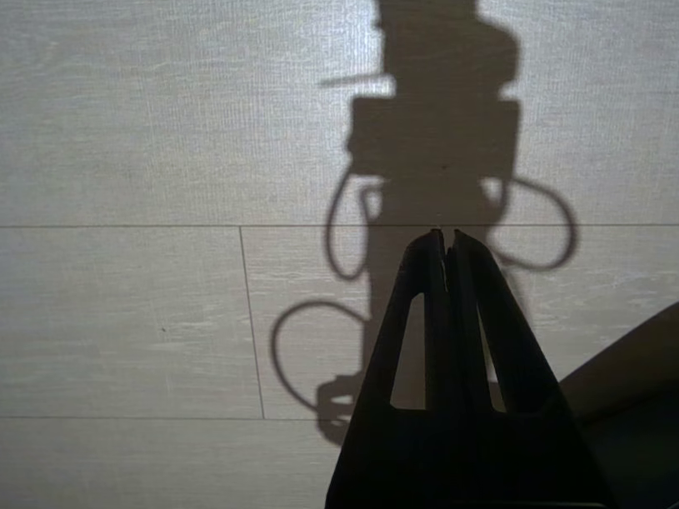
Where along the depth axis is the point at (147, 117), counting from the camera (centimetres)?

~43.7cm

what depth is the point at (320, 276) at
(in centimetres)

~46.9cm

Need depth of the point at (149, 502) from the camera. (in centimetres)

~58.5cm

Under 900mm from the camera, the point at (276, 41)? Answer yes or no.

yes

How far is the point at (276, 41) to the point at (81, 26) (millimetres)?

~142mm

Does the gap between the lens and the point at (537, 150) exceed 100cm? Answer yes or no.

no

